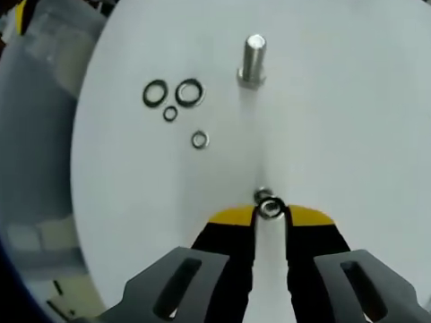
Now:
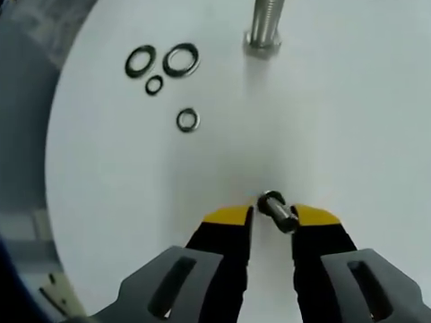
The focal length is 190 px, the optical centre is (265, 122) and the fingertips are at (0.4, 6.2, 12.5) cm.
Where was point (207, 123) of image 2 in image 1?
[214, 142]
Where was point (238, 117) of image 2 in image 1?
[237, 136]
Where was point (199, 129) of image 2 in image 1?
[209, 146]
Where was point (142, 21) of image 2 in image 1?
[148, 54]
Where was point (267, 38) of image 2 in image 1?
[255, 75]
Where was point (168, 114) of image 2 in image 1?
[183, 136]
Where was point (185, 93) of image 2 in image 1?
[196, 119]
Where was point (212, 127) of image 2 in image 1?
[218, 145]
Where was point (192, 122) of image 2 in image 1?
[203, 141]
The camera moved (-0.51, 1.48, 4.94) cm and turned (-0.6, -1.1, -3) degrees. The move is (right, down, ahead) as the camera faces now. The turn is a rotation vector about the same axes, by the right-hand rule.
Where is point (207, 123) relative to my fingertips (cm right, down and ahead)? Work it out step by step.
Match in image 1: (214, 142)
Lens distortion: too large to triangulate
Depth ≈ 13.6 cm
Right of the camera ≈ -4.3 cm
Down from the camera ≈ 0.1 cm
Offset = (right, down, depth) − fingertips = (-4.3, 0.1, 13.6) − (0.4, 6.2, 12.5) = (-4.7, -6.1, 1.1) cm
Between the fingers? no
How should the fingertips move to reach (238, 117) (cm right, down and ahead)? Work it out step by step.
Match in image 1: (237, 136)
Lens distortion: small
With the camera's turn undone = (237, 136) rotated by (0.6, 1.1, 3) degrees = (240, 133)
Disparity in y = 133 − 117 = 16 px
Pixels from centre = 133 − 122 = 11 px
Depth = (focal length × move down − pixels from centre × move ahead) / disparity = (190 × 1.48 − 11 × 4.94) / 16 = (281.2 − 54.34) / 16 = 226.86 / 16 = 14.2 cm
Right of the camera = (x − centre x) × depth / focal length = (238 − 265) × 14.2 / 190 = -2.0 cm
Down from the camera = (y − centre y) × depth / focal length = (117 − 122) × 14.2 / 190 = -0.4 cm
Offset = (right, down, depth) − fingertips = (-2.0, -0.4, 14.2) − (0.4, 6.2, 12.5) = (-2.4, -6.6, 1.7) cm
Between the fingers? no
